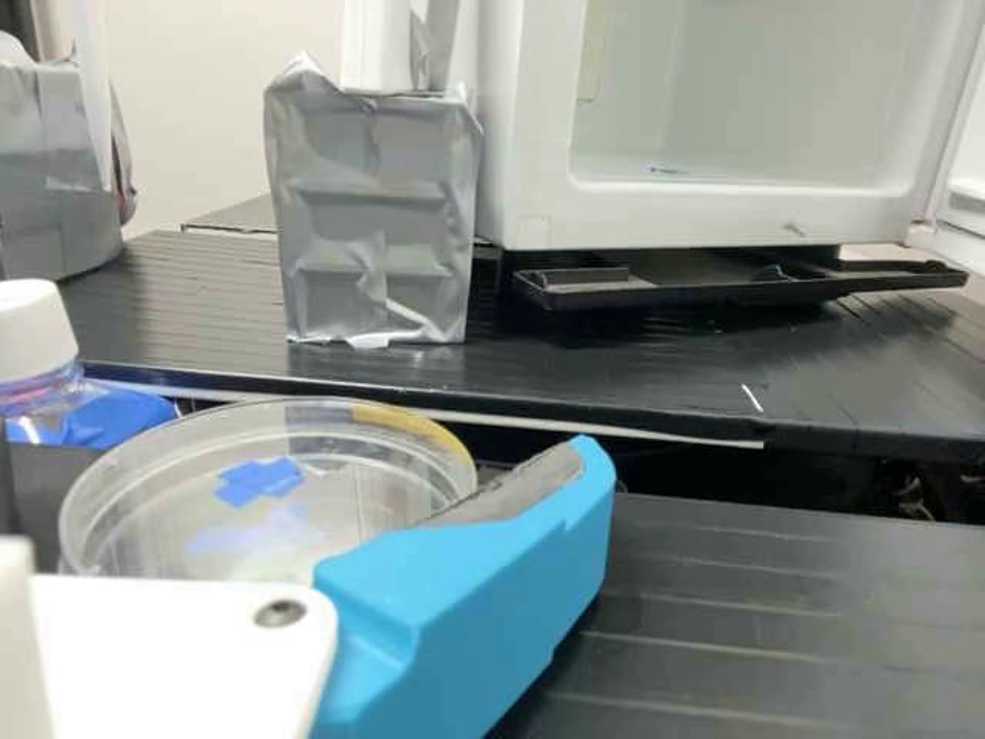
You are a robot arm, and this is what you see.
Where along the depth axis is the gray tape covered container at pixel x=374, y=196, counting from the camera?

Roughly 30.2 cm from the viewpoint.

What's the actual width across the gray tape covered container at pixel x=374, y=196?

8.9 cm

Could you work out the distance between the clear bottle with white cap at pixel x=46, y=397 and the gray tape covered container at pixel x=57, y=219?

roughly 19.4 cm

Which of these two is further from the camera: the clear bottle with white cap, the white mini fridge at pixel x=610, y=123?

The white mini fridge, by depth.

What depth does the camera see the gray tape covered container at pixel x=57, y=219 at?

37.5 cm or so.

